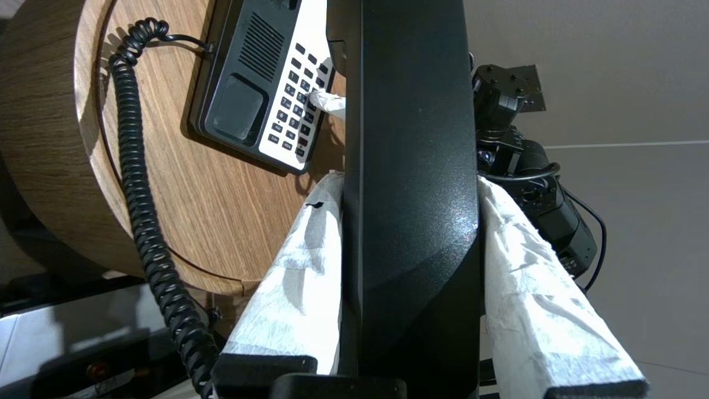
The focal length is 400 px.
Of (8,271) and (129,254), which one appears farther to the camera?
(8,271)

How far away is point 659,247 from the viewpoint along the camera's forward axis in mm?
827

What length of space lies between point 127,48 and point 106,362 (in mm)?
548

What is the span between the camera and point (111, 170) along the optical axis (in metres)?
0.321

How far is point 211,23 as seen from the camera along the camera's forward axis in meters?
0.396

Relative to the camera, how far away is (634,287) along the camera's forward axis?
2.730 feet

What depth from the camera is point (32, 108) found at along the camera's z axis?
32.9 centimetres

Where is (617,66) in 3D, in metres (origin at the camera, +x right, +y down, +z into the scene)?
(0.482, -0.244, 0.718)

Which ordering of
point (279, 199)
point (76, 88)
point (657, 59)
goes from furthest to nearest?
point (657, 59) → point (279, 199) → point (76, 88)

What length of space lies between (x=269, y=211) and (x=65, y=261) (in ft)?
2.014

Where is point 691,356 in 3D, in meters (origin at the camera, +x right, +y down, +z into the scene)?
(0.673, 0.313, 0.761)

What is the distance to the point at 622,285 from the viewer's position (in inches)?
33.25

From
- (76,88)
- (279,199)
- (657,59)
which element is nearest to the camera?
(76,88)

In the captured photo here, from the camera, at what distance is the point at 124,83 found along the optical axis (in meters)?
0.310

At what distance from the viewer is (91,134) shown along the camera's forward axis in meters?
0.309

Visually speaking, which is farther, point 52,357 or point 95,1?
point 52,357

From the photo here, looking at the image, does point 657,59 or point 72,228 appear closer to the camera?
point 72,228

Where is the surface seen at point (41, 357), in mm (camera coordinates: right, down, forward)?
(-442, 224, 579)

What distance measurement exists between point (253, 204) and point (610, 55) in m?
0.668

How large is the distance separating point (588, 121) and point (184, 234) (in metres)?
0.873

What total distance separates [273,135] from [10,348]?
1.540ft

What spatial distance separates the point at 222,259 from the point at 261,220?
0.220ft

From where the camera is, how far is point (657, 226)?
0.837m
